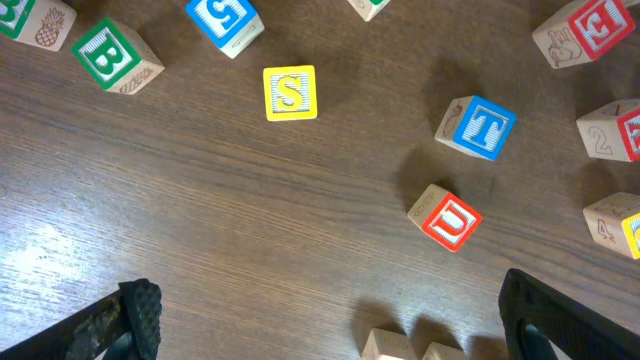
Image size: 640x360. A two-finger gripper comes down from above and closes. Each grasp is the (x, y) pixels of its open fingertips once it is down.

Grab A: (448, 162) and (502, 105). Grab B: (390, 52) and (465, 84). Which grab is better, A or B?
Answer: A

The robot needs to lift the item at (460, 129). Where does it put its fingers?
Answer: [[434, 170], [500, 84]]

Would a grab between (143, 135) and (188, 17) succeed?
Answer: No

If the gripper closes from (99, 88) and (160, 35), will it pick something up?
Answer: Yes

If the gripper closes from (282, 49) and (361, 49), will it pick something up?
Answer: No

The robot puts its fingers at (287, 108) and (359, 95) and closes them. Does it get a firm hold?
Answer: No

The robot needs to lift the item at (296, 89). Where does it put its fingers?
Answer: [[254, 97], [331, 95]]

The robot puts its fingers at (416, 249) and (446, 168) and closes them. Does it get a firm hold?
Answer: Yes

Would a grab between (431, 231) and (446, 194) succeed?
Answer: No

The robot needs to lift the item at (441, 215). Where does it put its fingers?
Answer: [[423, 242], [454, 182]]

